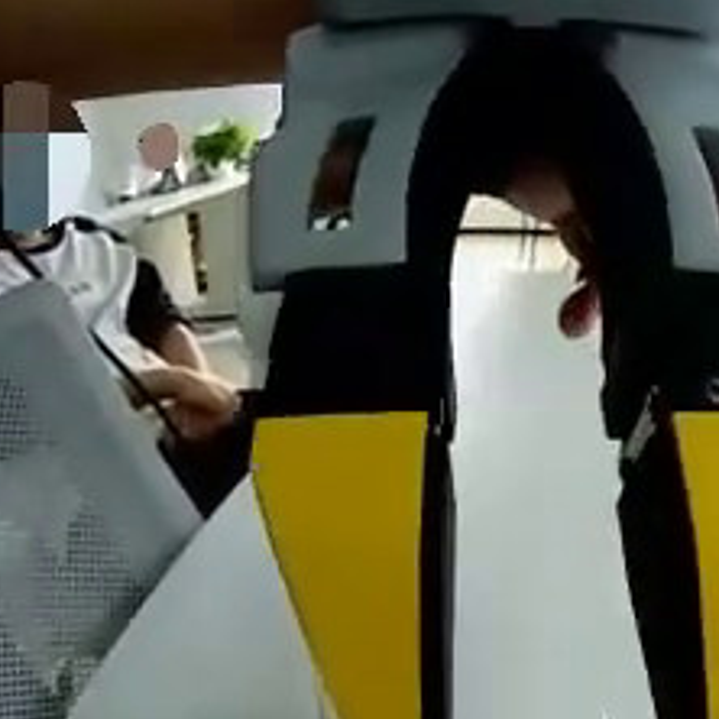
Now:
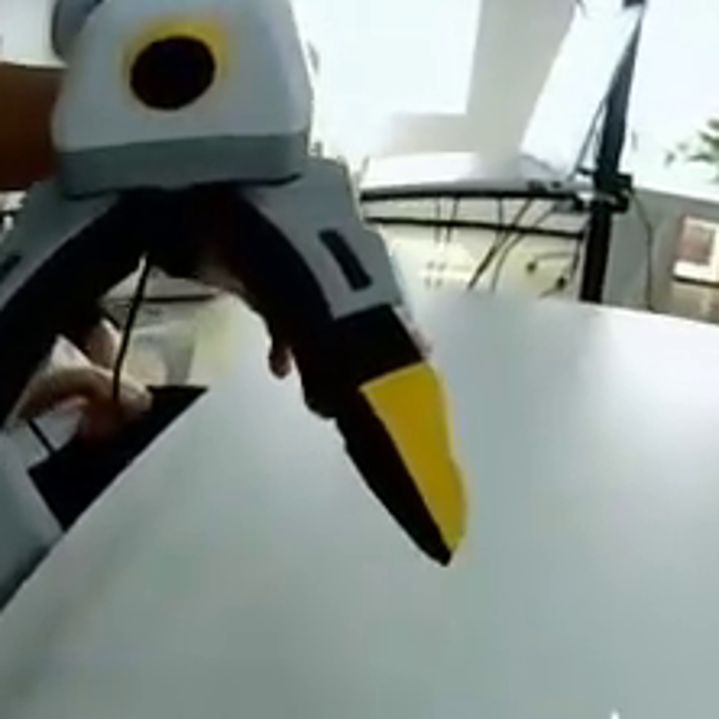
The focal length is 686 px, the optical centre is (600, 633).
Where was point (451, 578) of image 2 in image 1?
hidden
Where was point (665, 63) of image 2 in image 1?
hidden
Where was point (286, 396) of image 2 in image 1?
hidden
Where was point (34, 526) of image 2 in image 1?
[165, 510]
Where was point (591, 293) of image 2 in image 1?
hidden
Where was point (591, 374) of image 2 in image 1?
out of view
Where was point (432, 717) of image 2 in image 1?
out of view
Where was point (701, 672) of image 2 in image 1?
out of view
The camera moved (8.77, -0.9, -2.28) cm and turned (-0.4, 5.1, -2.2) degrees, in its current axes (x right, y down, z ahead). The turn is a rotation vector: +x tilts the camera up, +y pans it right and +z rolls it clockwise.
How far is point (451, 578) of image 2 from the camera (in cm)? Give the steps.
In image 1: hidden, so can't triangulate
Depth ≈ 32.4 cm
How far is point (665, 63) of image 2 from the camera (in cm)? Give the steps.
In image 1: hidden, so can't triangulate
Depth ≈ 255.8 cm
